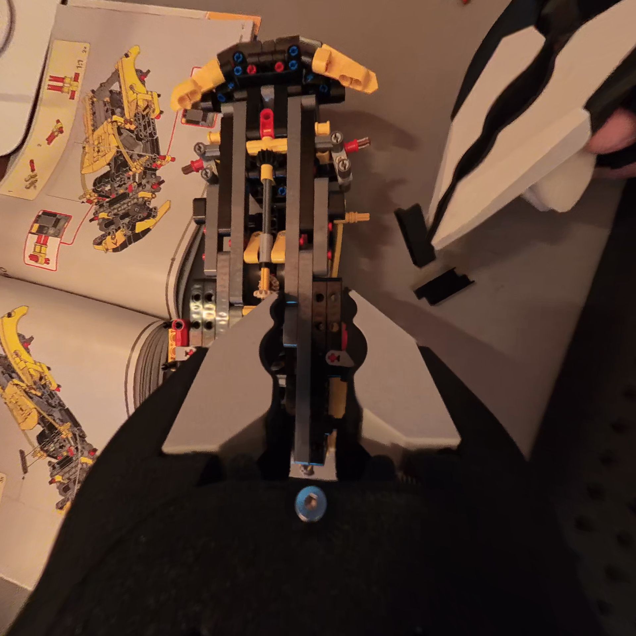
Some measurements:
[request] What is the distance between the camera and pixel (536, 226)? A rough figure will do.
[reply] It's about 19cm away.
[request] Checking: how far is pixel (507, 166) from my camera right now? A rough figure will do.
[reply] Roughly 11cm.
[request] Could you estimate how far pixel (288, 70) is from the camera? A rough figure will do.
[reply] Estimated at 15cm.
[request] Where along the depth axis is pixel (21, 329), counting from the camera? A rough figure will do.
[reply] Maybe 20cm.
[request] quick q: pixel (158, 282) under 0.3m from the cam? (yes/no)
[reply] Yes
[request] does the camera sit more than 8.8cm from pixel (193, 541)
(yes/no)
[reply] No
